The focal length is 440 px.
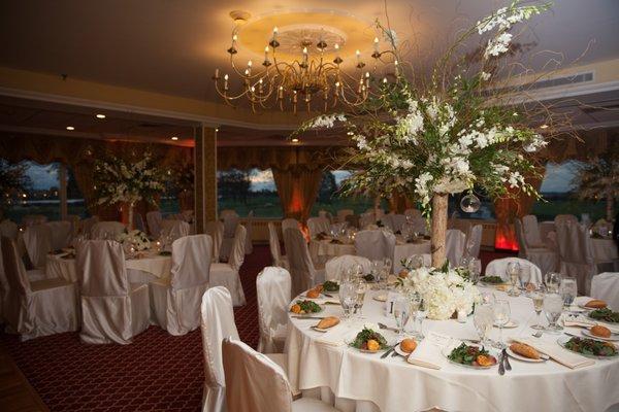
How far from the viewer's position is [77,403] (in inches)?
133

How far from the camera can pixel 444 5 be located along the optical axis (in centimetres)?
368

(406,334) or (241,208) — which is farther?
(241,208)

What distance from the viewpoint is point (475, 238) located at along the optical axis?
7.00 meters

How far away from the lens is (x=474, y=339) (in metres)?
2.32

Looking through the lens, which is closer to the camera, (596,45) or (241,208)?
(596,45)

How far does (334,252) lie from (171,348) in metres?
2.67

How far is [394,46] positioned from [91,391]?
351cm

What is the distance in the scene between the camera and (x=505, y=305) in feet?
7.04

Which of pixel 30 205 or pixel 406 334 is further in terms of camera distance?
pixel 30 205

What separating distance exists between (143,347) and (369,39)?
3.99 meters

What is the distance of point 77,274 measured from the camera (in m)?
4.60

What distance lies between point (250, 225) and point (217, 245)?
3.43 metres

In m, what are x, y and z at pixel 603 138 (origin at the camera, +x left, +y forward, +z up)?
(-6.14, 9.13, 1.41)

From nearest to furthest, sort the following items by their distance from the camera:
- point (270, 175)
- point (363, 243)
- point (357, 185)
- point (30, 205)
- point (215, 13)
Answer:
point (357, 185)
point (215, 13)
point (363, 243)
point (30, 205)
point (270, 175)

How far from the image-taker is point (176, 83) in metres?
6.55

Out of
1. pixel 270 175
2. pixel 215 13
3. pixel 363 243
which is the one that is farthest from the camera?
pixel 270 175

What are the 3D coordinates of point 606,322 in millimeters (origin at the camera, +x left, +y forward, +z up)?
(-1726, 2541, -681)

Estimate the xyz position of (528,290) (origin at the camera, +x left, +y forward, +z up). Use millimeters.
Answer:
(-1576, 3139, -612)

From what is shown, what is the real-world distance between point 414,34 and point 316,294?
281 centimetres

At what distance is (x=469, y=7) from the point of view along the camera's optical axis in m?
3.74

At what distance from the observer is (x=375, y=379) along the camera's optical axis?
2062mm

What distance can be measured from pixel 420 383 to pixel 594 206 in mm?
10605
